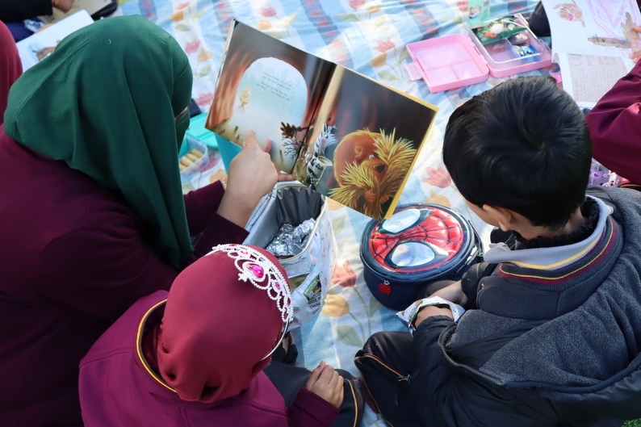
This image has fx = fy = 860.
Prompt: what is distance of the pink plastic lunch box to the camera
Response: 2.16 m

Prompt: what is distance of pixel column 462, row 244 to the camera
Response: 1.68 m

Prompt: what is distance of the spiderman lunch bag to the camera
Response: 1.70 m

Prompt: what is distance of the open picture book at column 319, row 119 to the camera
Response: 1.60 m

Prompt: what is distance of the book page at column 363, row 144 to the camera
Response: 1.60 m

